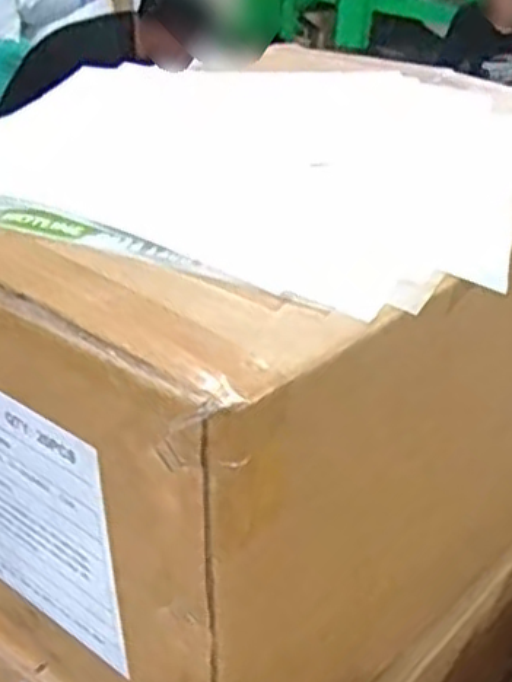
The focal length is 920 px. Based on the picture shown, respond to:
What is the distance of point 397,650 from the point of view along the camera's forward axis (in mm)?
530

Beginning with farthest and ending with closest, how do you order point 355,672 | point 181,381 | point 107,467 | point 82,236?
point 355,672
point 82,236
point 107,467
point 181,381

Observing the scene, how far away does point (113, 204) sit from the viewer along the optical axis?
0.63 m

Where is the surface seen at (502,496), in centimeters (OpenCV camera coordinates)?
(15.9, 10.1, 58.1)

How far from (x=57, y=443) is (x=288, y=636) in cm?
14.3

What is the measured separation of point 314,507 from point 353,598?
0.09 m

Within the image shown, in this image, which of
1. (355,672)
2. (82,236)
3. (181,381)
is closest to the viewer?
(181,381)

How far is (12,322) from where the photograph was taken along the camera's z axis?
0.40m

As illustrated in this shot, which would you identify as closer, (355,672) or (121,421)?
(121,421)

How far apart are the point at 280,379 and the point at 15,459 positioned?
16.7 cm

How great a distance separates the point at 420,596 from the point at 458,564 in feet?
0.14

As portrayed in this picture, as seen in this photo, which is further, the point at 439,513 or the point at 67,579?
the point at 439,513

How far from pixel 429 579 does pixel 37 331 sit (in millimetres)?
284

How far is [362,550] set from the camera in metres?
0.46

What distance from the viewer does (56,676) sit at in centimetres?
53.9

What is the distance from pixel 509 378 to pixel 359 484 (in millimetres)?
135

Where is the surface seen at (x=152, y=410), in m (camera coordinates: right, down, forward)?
(-0.039, 0.027, 0.354)

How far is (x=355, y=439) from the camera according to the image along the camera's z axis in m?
0.41

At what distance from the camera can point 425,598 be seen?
0.54 meters

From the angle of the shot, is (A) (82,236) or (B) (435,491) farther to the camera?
(B) (435,491)

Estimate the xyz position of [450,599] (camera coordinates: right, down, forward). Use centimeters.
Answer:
(12.3, 16.4, 56.4)

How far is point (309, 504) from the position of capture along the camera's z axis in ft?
1.33

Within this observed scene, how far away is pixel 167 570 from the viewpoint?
1.291ft
